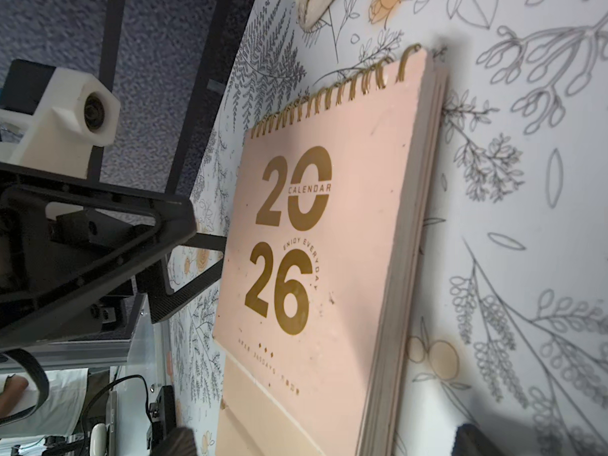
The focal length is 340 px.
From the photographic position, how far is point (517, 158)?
95mm

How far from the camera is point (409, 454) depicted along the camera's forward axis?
109mm

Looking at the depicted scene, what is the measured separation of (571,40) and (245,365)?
188 millimetres

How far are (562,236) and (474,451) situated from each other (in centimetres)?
5.5

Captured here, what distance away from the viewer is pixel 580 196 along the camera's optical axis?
81mm

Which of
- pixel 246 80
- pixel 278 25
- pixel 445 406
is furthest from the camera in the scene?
pixel 246 80

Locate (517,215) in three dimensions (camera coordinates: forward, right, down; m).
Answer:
(0.092, 0.061, -0.003)

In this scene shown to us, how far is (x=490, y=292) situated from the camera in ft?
0.311

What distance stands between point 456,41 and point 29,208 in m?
0.169

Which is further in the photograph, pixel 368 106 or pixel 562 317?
pixel 368 106

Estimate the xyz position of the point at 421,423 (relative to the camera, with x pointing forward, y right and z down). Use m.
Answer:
(0.107, 0.040, 0.062)

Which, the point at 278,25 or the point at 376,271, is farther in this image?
the point at 278,25

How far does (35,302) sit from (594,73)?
0.188 m

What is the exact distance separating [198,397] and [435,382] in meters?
0.252

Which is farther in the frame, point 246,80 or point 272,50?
point 246,80

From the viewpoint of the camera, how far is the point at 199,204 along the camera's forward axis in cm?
36.5

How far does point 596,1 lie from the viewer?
85mm

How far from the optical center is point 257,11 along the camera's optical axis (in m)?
0.289

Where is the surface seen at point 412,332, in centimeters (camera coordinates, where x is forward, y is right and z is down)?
(11.6, 3.9, 3.5)

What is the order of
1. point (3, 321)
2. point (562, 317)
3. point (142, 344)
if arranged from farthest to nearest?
1. point (142, 344)
2. point (3, 321)
3. point (562, 317)

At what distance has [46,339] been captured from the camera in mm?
146

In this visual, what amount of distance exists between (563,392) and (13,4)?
43.0 centimetres

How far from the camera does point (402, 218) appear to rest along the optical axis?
0.370ft
